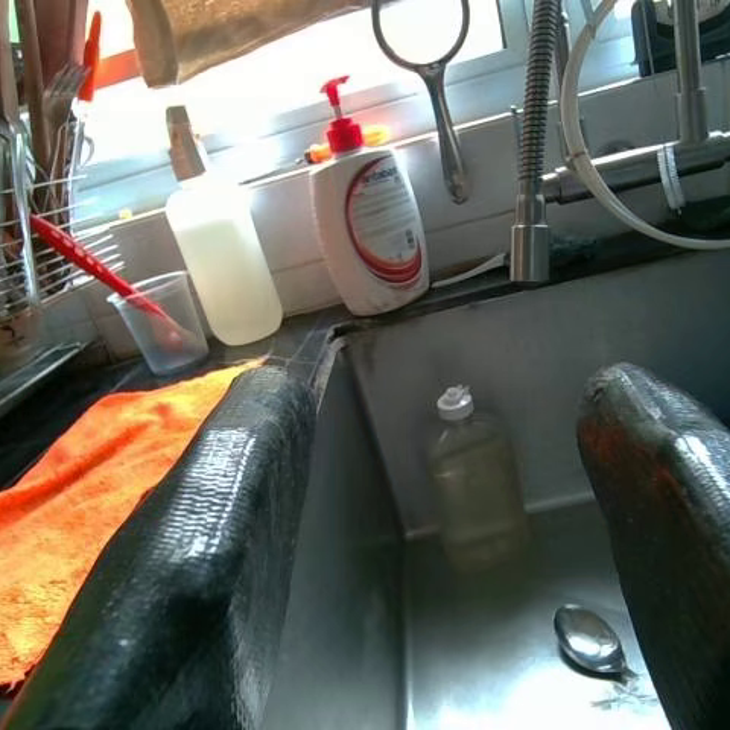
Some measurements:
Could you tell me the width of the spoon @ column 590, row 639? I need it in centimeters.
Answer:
4 cm
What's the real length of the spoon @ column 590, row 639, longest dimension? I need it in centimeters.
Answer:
6 cm
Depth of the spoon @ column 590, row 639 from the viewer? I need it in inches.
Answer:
17 in
